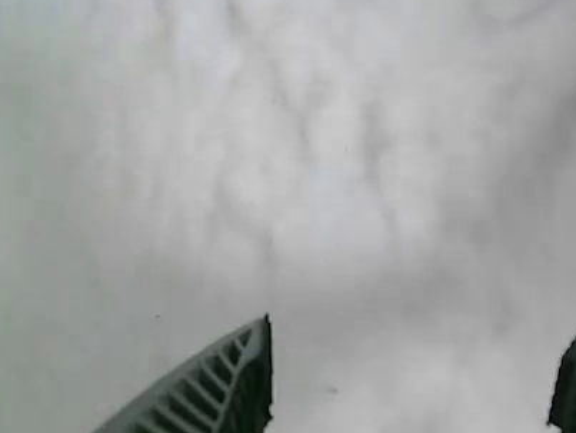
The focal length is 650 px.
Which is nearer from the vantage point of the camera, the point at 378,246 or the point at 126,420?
the point at 126,420

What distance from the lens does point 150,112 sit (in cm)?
15.8

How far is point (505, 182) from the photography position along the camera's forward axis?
0.143m

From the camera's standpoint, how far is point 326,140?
0.493 ft

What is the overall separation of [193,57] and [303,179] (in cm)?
4.0

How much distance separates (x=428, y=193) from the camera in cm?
14.6

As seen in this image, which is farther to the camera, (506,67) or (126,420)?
(506,67)

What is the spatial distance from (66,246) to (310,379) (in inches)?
2.66

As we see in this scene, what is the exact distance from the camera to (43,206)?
0.162 metres

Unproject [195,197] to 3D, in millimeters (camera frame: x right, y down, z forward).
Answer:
(-22, -4, 155)

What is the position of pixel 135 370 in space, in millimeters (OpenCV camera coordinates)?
(-36, 37, 156)

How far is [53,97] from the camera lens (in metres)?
0.163

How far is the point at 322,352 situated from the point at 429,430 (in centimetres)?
2.9

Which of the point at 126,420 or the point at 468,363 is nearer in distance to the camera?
the point at 126,420

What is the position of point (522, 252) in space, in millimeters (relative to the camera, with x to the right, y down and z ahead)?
(51, 8, 142)

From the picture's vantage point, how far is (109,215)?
159 mm

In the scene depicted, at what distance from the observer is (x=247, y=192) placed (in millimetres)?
153

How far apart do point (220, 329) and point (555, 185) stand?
82mm

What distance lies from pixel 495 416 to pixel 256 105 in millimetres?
88

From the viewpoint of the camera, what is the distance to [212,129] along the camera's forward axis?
155 mm
